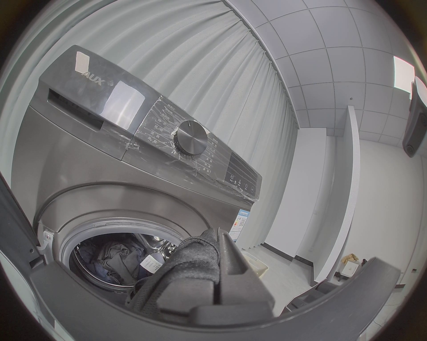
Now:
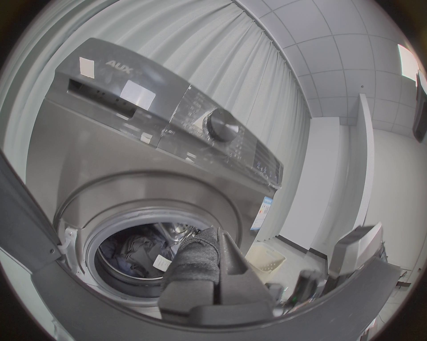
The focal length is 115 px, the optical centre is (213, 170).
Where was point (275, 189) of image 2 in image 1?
[252, 201]
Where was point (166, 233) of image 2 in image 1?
[145, 241]
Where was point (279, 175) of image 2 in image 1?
[257, 187]
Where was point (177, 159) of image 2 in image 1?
[142, 173]
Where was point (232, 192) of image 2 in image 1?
[203, 205]
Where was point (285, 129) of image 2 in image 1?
[271, 139]
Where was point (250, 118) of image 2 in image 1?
[236, 127]
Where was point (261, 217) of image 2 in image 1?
[237, 229]
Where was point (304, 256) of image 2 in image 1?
[289, 263]
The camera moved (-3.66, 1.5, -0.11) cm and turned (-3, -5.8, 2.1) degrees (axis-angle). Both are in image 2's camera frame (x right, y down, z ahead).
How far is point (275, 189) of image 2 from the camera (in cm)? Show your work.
Match in image 1: (252, 201)
Lens distortion: too large to triangulate
Estimated depth ~ 34.3 cm
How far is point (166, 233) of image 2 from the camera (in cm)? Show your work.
Match in image 1: (145, 241)
Lens distortion: too large to triangulate
Estimated depth ~ 49.2 cm
